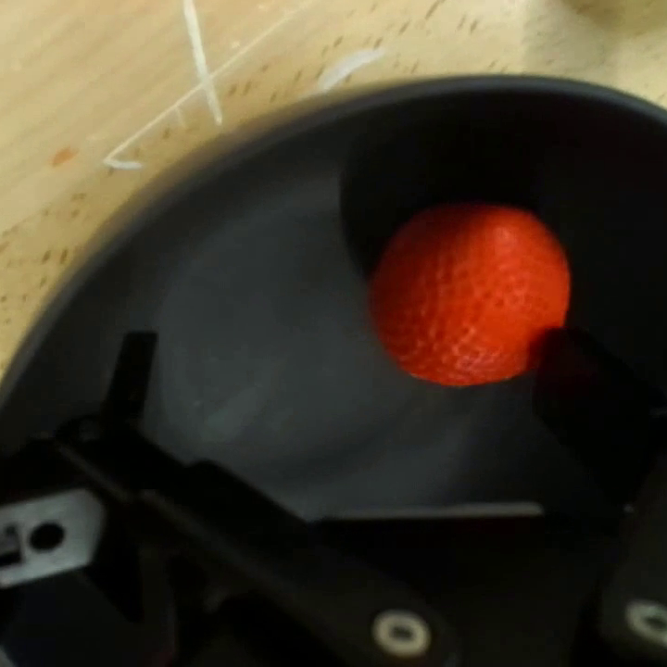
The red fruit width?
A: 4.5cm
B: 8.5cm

A

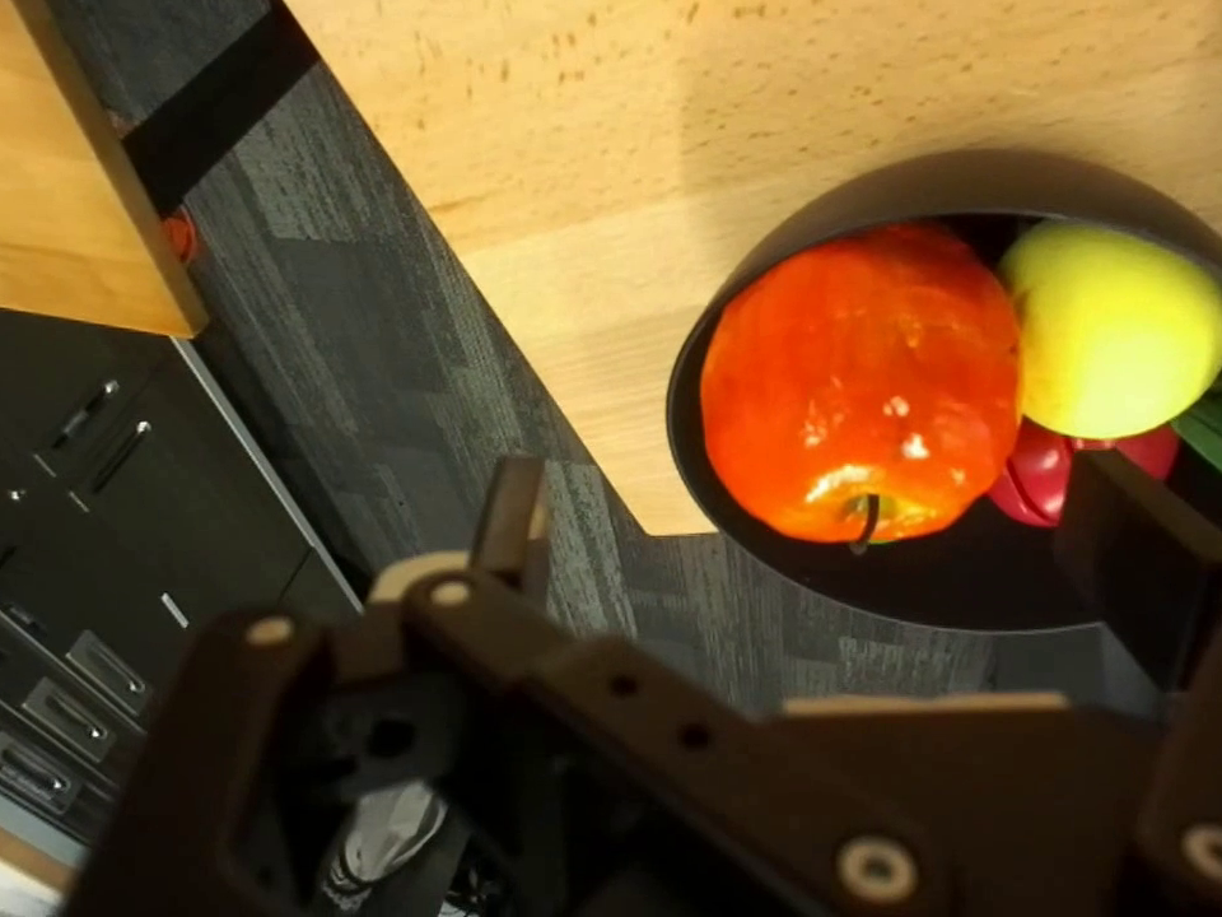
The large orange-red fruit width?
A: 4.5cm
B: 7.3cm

B

